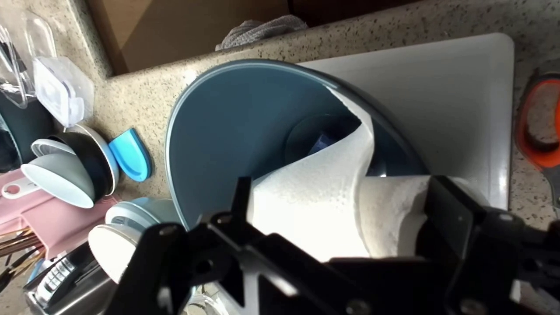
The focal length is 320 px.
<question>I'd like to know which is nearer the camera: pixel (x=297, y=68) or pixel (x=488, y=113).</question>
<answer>pixel (x=297, y=68)</answer>
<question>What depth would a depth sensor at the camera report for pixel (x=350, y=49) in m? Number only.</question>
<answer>0.326</answer>
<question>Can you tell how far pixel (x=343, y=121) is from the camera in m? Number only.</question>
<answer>0.354</answer>
